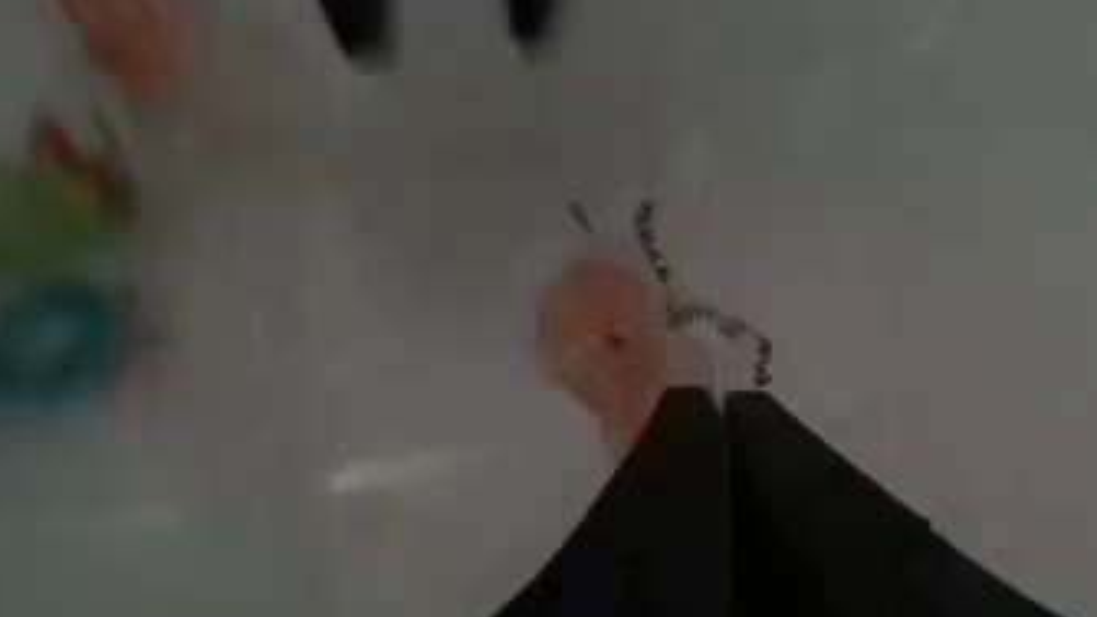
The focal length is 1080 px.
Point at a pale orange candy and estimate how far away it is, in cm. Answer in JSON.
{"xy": [602, 306], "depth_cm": 23.7}
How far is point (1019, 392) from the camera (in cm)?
23.8
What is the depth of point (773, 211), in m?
0.248
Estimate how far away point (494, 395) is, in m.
0.229
